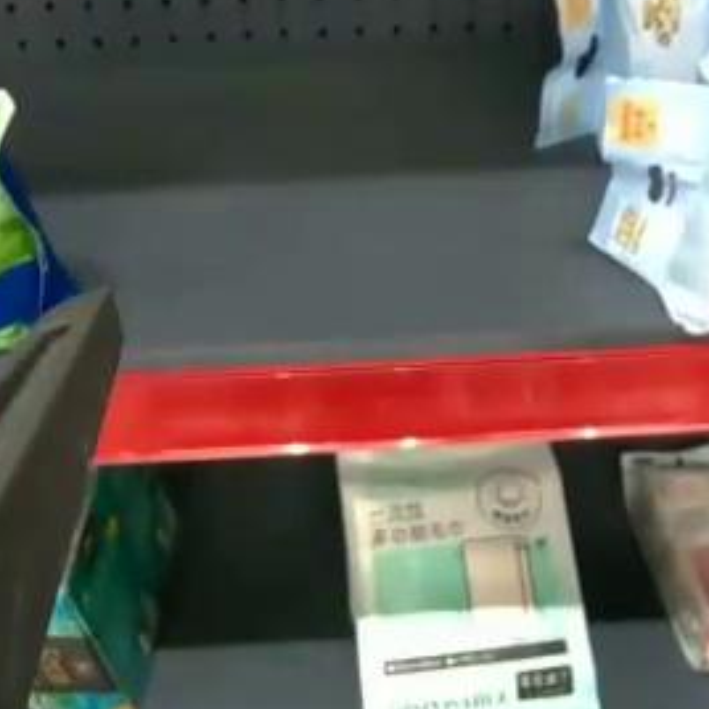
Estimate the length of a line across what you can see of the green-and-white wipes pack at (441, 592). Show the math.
Actual size ~ 16.4 cm
Endpoints: (353, 603), (574, 578)
Apparent size = sqrt((574 - 353)**2 + (603 - 578)**2) = 222 px
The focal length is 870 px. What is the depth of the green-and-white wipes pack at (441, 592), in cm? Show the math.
Distance from the camera = focal length * actual size / apparent size = 870 * 16.4 / 222 = 64.3 cm
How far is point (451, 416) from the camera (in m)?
0.366
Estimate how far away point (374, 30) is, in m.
0.556
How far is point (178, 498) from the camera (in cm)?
76.9
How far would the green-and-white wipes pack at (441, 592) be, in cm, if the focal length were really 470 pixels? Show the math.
Distance from the camera = focal length * actual size / apparent size = 470 * 16.4 / 222 = 34.7 cm
